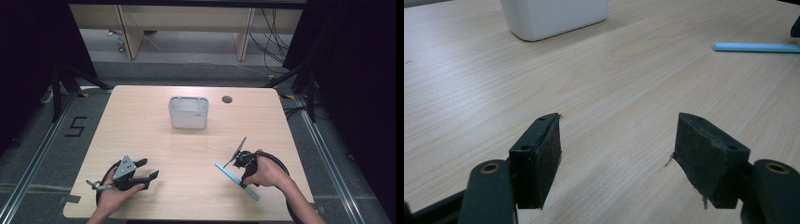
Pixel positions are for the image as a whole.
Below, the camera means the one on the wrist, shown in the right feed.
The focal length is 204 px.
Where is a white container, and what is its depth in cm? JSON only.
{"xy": [553, 16], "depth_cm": 24.6}
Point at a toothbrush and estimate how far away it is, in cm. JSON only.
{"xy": [754, 46], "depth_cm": 25.2}
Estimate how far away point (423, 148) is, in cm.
13.9
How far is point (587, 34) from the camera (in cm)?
27.6
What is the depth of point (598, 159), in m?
0.138
